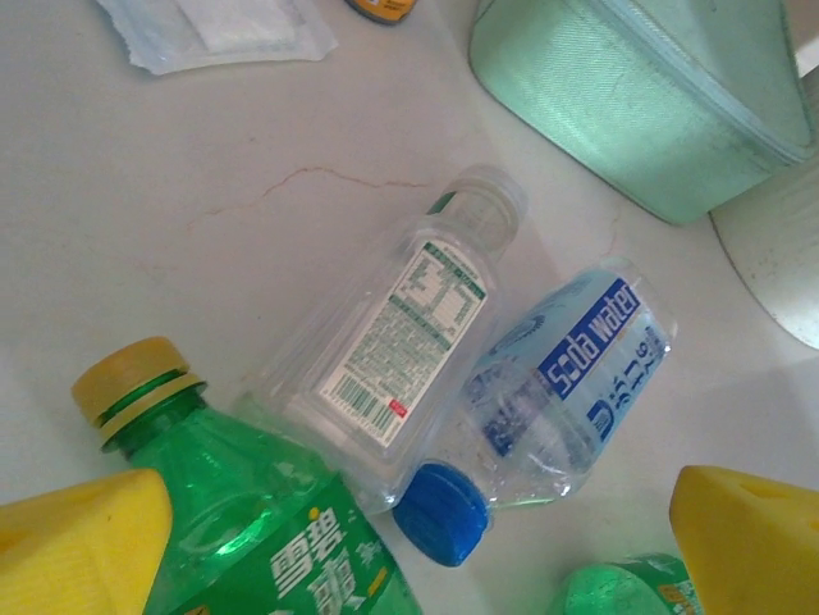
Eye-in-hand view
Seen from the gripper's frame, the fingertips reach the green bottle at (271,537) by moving 0.036 meters to the left, 0.032 meters down and 0.016 meters forward.
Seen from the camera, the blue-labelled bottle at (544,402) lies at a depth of 0.181 meters.
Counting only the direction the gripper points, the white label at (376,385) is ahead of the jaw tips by 0.056 meters.
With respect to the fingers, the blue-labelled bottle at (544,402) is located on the right.
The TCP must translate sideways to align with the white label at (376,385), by 0.012 meters to the left.
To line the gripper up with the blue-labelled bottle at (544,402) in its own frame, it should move 0.046 meters to the right and 0.037 meters down.
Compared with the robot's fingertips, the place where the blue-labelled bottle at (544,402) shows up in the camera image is higher.
